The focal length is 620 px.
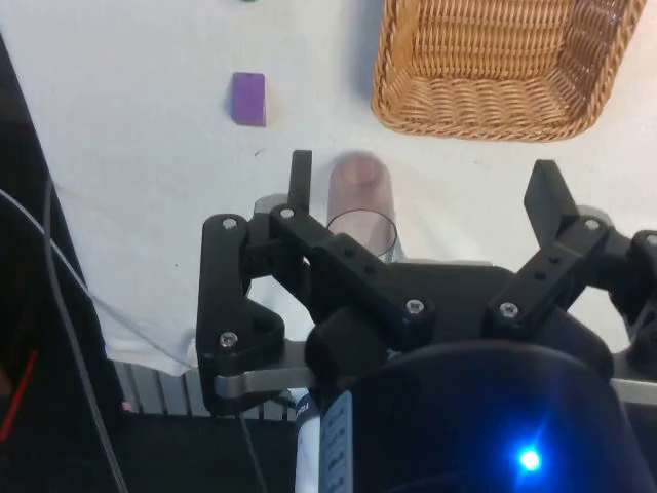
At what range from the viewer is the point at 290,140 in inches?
24.99

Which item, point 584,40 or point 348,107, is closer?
point 584,40

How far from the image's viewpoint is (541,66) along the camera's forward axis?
21.74 inches

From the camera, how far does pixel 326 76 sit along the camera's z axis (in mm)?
581

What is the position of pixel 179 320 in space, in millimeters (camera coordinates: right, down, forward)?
(-208, 87, 861)

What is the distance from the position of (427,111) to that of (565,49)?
4.96 inches

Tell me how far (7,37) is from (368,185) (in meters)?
0.355

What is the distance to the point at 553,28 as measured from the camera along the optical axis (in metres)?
0.526

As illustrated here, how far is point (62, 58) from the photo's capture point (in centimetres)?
57.7

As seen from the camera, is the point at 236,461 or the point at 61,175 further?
the point at 236,461

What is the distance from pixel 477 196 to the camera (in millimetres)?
683

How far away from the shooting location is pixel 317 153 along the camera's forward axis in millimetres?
646

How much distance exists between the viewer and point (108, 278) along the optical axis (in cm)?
80.1

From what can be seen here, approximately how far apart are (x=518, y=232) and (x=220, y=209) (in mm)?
342

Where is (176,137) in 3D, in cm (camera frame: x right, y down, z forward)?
(-15.7, -12.2, 63.7)

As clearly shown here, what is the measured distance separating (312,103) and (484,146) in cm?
18.0

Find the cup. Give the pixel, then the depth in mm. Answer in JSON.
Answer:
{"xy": [361, 203], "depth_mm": 581}

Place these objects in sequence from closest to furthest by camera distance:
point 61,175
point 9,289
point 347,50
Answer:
point 347,50 < point 61,175 < point 9,289

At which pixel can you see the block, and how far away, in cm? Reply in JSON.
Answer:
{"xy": [248, 100], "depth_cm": 58.0}
